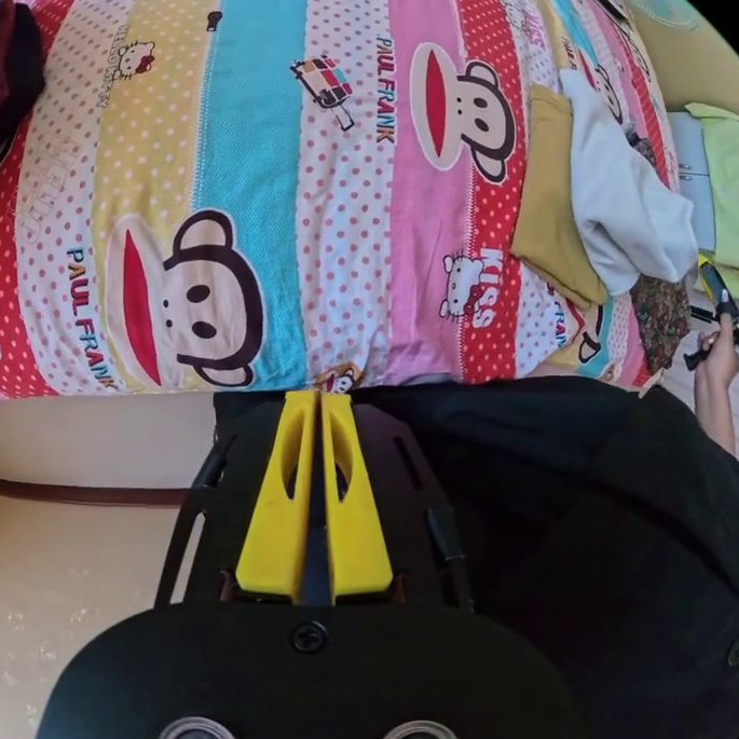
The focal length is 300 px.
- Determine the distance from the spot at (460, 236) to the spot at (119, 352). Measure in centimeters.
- roughly 46.9 cm
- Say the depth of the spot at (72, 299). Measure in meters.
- roughly 0.241 m
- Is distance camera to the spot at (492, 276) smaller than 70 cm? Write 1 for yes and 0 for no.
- 1
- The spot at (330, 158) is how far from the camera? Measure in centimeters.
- roughly 32.1 cm
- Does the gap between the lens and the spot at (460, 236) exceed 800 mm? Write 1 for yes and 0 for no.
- 0
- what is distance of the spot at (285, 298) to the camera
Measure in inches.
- roughly 13.2 in
